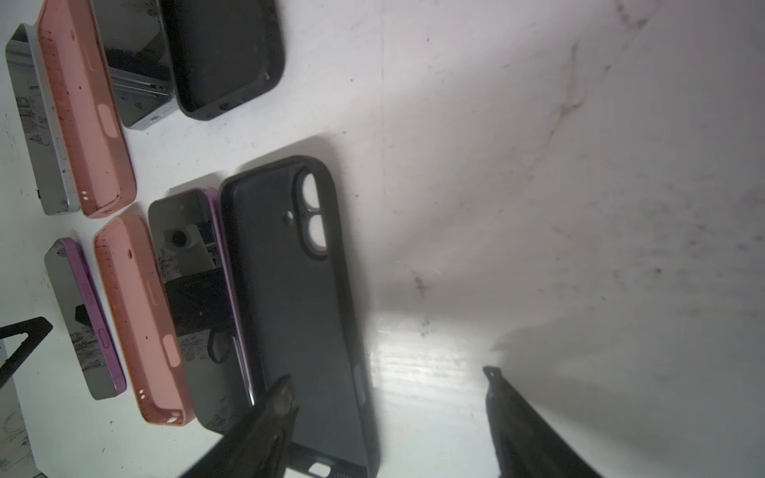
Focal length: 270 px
**After going 12 inches forward, am I still short of the salmon-pink phone case at pixel (123, 243)?
[A] No
[B] Yes**
A

**How far are the fingers' ends from the black case at pixel (291, 283)?**
3 inches

**The salmon-pink phone case at pixel (123, 243) is on the left or the right of the end effector?
[A] right
[B] left**
B

**Is the purple-edged phone at pixel (99, 387) less than 20 inches from the gripper's fingertips?
[A] Yes
[B] No**
A

